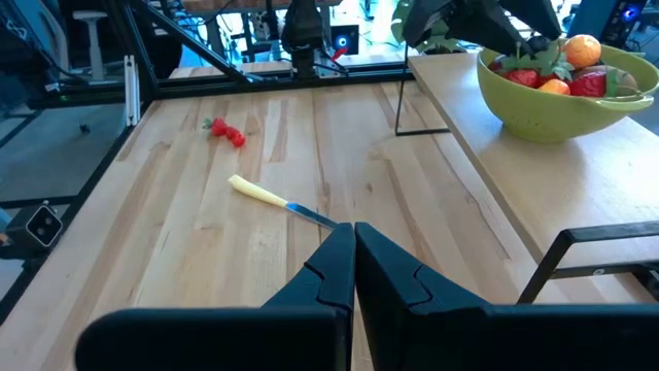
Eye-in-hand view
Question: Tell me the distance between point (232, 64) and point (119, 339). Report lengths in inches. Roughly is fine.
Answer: About 32 in.

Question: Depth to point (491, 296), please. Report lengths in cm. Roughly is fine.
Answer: About 37 cm.

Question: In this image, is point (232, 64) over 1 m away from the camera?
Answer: No.

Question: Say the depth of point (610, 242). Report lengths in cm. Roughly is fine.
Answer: About 24 cm.

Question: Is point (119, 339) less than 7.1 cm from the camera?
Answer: Yes.

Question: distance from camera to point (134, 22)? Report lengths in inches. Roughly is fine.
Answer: About 26 in.

